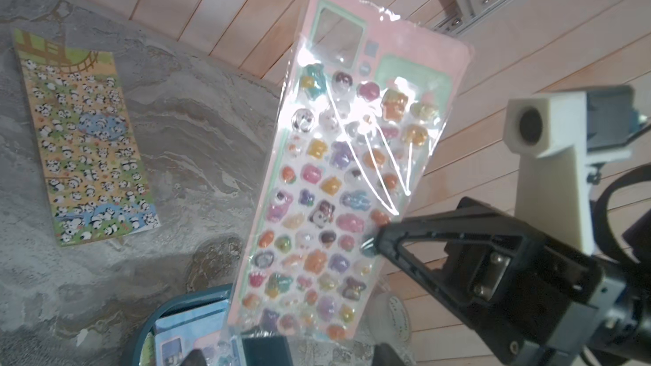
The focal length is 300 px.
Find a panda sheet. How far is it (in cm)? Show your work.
Pixel: (93, 171)
Opposite edges: (68, 47), (109, 237)
Size in the image = sqrt((109 - 68)**2 + (237 - 47)**2) = 194 px
Actual size ~ 21.5 cm
Depth = focal length * actual size / size in the image = 300 * 21.5 / 194 = 33.2 cm
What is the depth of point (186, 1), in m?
0.454
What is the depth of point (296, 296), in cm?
19.2
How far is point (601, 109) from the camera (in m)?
0.143
